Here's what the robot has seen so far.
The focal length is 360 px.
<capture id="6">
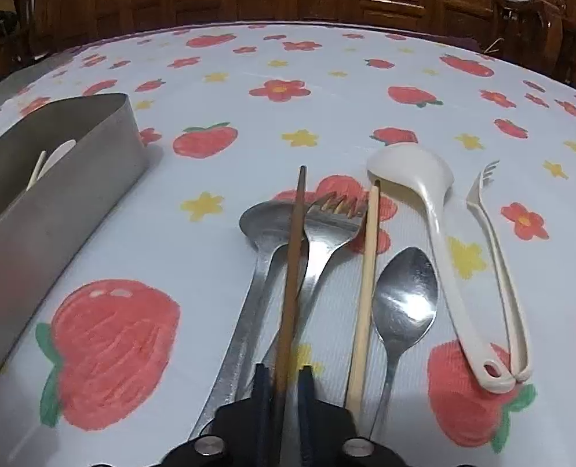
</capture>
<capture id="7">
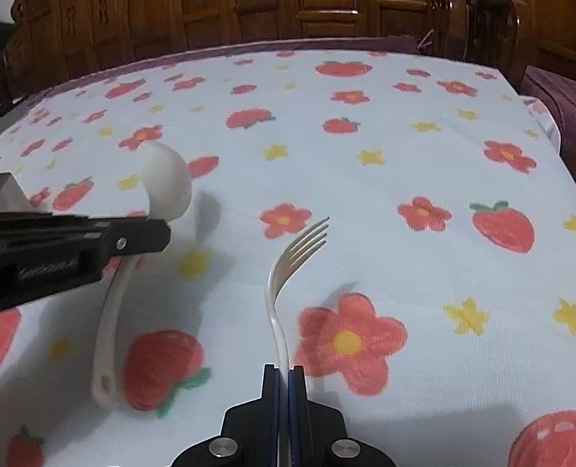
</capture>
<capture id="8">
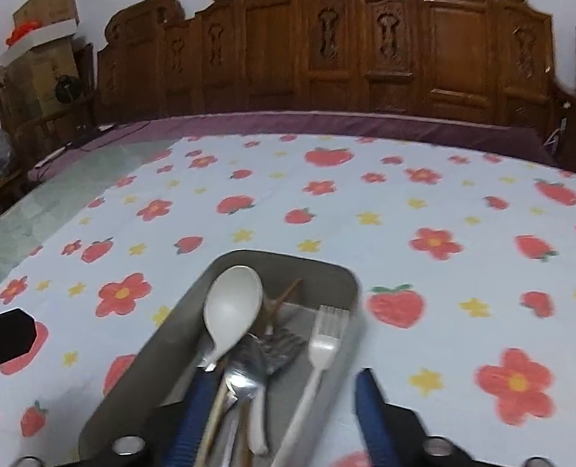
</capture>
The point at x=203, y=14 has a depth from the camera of 133.1 cm.
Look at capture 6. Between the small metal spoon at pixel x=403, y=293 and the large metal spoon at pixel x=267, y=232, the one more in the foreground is the small metal spoon.
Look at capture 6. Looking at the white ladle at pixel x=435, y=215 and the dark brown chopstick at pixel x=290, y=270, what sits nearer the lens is the dark brown chopstick.
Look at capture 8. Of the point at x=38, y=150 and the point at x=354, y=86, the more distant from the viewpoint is the point at x=38, y=150.
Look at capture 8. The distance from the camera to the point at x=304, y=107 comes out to 130.8 cm.
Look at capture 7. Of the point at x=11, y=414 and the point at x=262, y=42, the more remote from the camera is the point at x=262, y=42.
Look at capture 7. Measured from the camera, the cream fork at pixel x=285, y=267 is 15.0 cm away.
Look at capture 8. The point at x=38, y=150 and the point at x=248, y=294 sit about 179.1 cm from each other.
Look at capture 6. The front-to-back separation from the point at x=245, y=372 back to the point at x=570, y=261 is 3.5 cm.
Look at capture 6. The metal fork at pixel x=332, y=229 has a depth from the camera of 16.5 cm.
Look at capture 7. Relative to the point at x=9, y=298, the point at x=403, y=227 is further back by 13.7 cm.
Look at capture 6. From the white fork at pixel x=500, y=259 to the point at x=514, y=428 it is 9.1 cm.
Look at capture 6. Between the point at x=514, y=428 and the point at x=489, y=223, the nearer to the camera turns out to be the point at x=514, y=428.
